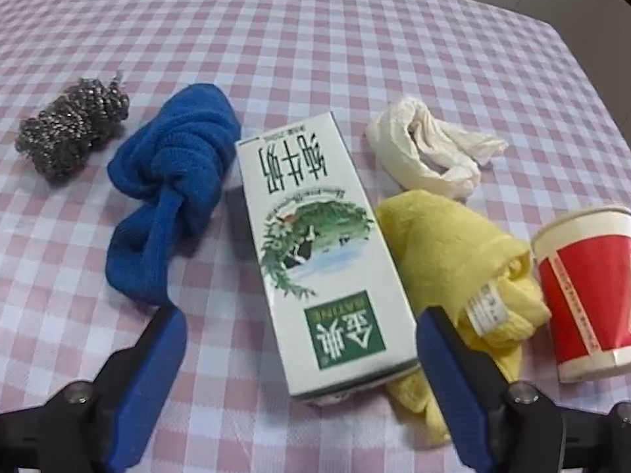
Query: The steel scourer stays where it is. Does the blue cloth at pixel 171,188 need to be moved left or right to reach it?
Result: left
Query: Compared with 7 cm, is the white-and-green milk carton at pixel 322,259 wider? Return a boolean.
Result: false
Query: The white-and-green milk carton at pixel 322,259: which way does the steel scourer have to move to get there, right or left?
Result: right
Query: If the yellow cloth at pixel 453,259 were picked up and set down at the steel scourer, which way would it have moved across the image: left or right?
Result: left
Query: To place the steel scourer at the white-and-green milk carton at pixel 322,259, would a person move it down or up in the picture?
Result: down
